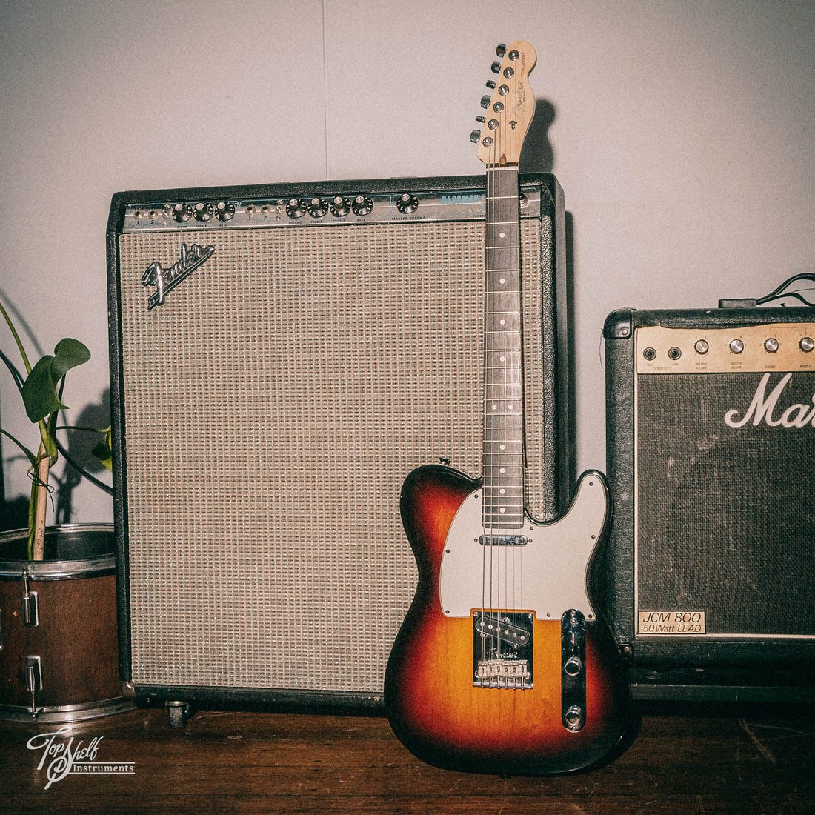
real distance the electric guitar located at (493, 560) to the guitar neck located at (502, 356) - 0.27 meters
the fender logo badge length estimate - 0.12 meters
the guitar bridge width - 0.08 meters
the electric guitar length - 0.95 meters
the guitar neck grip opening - 0.05 meters
